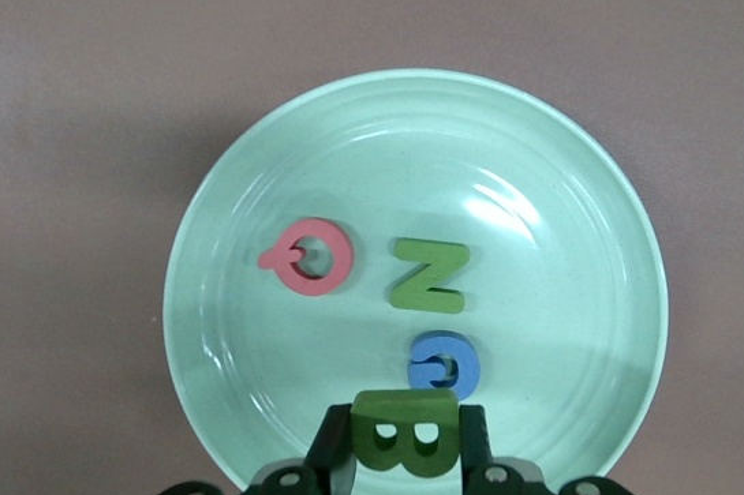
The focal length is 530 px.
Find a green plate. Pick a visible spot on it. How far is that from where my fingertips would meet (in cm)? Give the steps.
Where the fingertips would meet: at (405, 432), depth ≈ 16.4 cm
Green plate: at (423, 156), depth ≈ 21.4 cm
Forward = object depth - fingertip depth = 21.4 - 16.4 = 5.0 cm
Right of the fingertips ≈ 0.4 cm
Down from the fingertips ≈ -9.4 cm
Distance = sqrt(forward^2 + right^2 + down^2) = sqrt(5.0^2 + 0.4^2 + (-9.4)^2) = 10.7 cm
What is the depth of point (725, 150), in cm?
22.5
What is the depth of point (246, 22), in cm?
21.3
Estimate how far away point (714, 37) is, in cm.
21.8
